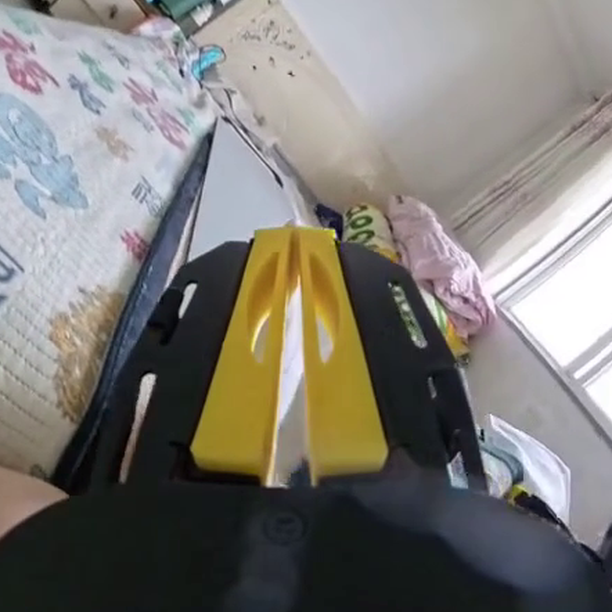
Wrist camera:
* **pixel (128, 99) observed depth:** 3 ft
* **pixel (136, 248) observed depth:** 2 ft
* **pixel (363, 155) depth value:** 10 ft
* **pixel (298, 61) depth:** 9 ft
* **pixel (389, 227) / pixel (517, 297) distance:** 4 ft
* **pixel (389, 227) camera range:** 9 ft
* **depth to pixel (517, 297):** 9 ft
